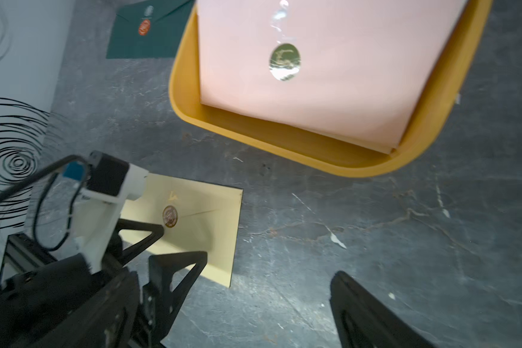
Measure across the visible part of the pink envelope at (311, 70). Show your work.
Real span ≈ 21.9 cm
Endpoints: (200, 70), (431, 70)
Span in pixels = 431 − 200 = 231 px
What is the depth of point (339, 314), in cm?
8.9
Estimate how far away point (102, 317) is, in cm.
7.1
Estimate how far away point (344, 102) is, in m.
0.18
